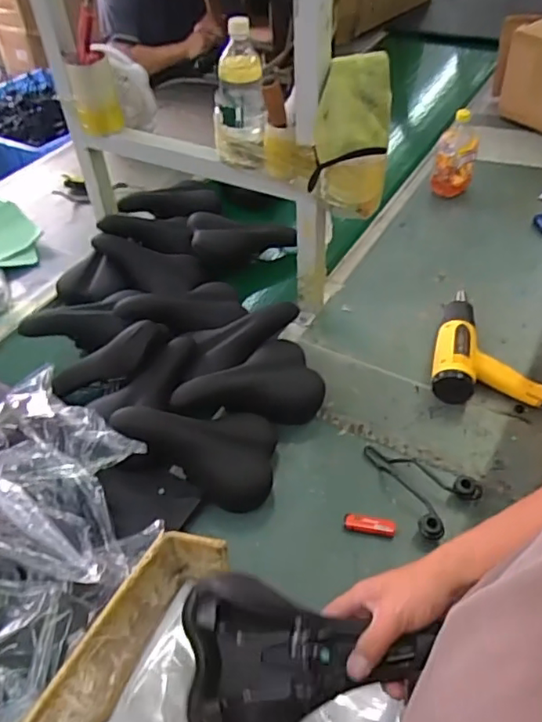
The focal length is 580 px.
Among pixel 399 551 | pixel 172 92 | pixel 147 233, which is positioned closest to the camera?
pixel 399 551

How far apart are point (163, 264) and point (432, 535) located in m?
0.82

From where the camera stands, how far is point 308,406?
1.01 meters

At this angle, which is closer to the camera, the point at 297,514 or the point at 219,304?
the point at 297,514

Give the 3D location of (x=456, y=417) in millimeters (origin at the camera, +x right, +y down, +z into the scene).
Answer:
(317, 97, 986)

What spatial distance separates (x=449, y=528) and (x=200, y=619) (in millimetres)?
449

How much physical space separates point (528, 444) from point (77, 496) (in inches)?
27.57

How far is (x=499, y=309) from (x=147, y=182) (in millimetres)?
952

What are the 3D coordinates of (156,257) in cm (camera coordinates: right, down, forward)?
(-25.9, -23.4, 129.9)

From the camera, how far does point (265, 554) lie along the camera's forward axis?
85.2 cm

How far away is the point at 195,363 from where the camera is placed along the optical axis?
3.367 feet

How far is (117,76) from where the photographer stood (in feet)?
5.65

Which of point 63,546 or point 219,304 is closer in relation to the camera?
point 63,546

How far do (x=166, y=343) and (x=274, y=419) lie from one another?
24.2 cm

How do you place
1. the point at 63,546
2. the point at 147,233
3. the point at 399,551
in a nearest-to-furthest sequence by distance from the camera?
the point at 63,546
the point at 399,551
the point at 147,233

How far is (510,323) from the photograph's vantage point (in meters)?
1.15

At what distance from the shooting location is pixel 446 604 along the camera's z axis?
529mm

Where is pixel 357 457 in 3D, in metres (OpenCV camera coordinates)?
(0.141, 0.158, 0.939)

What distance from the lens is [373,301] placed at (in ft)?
3.95

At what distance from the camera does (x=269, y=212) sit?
4.686 feet

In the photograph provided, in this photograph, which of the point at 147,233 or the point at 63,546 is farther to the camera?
the point at 147,233

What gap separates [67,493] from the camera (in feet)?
2.59

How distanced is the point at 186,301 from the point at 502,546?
76.4cm
